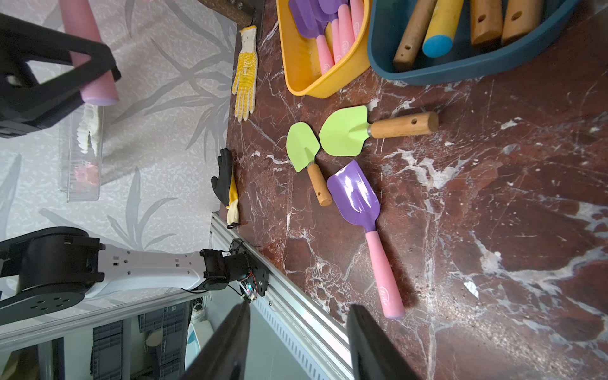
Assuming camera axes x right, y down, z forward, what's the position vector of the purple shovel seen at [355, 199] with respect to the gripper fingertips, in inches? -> 3.5, -1.5, 9.1
